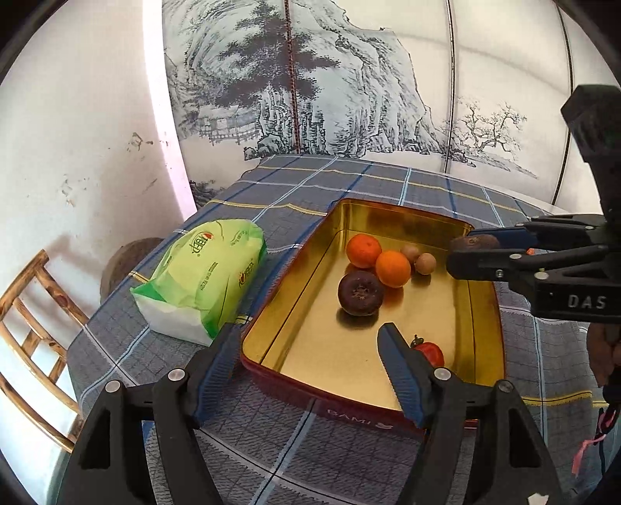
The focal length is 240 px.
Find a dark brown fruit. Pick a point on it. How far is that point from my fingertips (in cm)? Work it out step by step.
Where the fingertips would meet: pixel (308, 326), depth ≈ 13.1 cm
Dark brown fruit: pixel (361, 290), depth ≈ 20.3 cm
Ahead = object depth - fingertip depth = 20.3 - 13.1 = 7.2 cm
Right of the fingertips ≈ 4.5 cm
Down from the fingertips ≈ -1.2 cm
Distance = √(ahead² + right² + down²) = √(7.2² + 4.5² + (-1.2)²) = 8.6 cm
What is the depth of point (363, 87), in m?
0.554
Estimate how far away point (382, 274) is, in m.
0.224
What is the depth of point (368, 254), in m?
0.243
